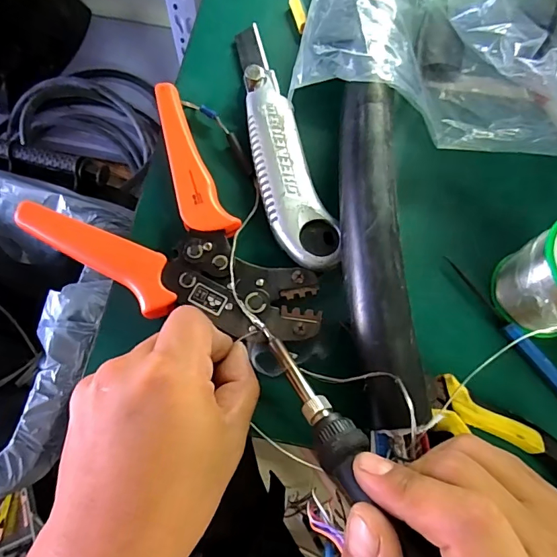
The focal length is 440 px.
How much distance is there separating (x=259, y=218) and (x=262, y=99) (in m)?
0.081

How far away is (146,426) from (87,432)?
1.05 inches

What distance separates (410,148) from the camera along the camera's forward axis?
29.2cm

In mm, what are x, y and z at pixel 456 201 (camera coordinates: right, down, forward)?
(113, -49, 289)

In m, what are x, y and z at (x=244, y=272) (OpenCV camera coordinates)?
(-0.020, -0.003, 0.259)

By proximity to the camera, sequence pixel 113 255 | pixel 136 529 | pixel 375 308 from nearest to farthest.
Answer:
pixel 136 529 < pixel 375 308 < pixel 113 255

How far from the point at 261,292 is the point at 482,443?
132 millimetres

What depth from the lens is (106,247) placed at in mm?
252

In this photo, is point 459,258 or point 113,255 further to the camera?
point 459,258

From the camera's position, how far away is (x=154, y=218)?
27.6 cm

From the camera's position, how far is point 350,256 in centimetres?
24.1

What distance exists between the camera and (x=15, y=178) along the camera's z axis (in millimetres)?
611

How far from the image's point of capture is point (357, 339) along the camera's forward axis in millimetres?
230

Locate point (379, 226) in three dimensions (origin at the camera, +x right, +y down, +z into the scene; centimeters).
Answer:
(5.2, -2.7, 23.5)

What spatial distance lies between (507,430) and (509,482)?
70 millimetres

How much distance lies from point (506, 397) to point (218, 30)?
1.042 feet

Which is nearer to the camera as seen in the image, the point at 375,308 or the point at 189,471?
the point at 189,471

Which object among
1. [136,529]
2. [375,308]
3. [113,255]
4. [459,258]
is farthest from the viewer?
[459,258]

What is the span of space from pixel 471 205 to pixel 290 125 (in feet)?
0.413

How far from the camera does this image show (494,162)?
295 mm

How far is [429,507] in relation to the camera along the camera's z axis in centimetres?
14.8

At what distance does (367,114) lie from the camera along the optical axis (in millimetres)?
260

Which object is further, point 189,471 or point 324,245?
point 324,245
